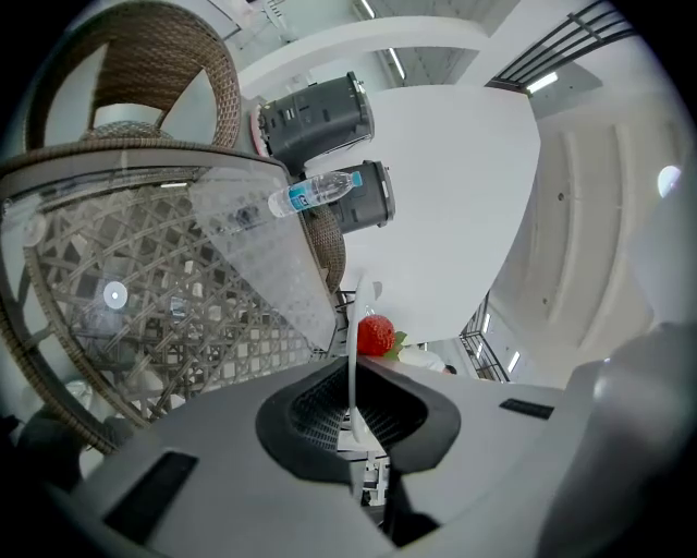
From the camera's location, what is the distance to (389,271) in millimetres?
2378

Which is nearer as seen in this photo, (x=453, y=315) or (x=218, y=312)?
(x=218, y=312)

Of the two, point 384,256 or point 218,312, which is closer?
point 218,312

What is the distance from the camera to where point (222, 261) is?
0.223 m

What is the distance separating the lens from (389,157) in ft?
5.474

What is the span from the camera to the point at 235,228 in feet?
0.832

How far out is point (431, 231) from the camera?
2.013 m

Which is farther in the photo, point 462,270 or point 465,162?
point 462,270

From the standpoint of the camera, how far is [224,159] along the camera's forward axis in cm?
22.1

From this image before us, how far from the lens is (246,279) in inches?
10.64

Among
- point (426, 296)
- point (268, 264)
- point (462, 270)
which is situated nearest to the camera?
point (268, 264)

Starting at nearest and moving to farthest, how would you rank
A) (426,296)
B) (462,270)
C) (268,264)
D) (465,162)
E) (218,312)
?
(218,312)
(268,264)
(465,162)
(462,270)
(426,296)

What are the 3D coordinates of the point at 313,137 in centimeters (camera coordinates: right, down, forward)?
(-30.1, -115.6, 110.8)

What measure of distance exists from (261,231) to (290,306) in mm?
187

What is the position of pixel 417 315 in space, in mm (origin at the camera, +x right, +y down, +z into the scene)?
(1167, 658, 2665)

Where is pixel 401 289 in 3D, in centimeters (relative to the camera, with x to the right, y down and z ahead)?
(80.0, 18.8, 247.4)

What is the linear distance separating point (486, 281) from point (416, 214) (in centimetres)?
162.0

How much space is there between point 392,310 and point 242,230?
2.656 meters

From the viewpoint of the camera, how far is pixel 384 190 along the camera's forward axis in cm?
116.8

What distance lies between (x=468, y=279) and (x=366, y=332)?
2.788 meters

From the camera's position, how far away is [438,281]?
2.321m

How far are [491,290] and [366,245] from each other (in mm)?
6798

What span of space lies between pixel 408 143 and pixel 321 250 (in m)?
1.795
